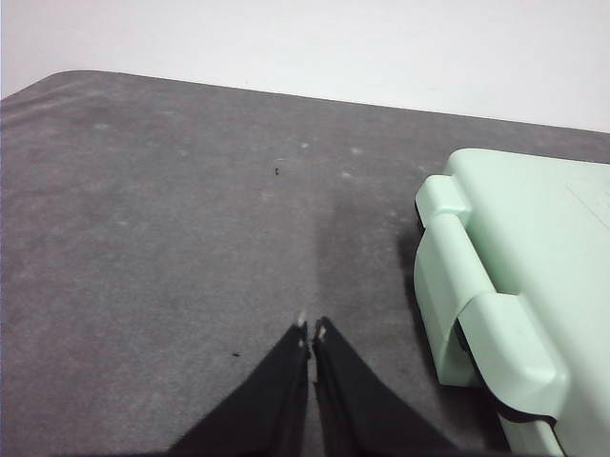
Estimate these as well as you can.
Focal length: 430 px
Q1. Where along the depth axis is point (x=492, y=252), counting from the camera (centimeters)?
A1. ~24.1 cm

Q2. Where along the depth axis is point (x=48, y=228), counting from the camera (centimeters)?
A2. ~33.2 cm

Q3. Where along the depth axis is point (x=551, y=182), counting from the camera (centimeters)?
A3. ~29.8 cm

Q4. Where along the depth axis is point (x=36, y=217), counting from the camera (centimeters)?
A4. ~34.3 cm

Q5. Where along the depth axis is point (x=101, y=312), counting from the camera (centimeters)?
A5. ~27.0 cm

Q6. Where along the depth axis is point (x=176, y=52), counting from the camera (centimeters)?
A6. ~65.7 cm

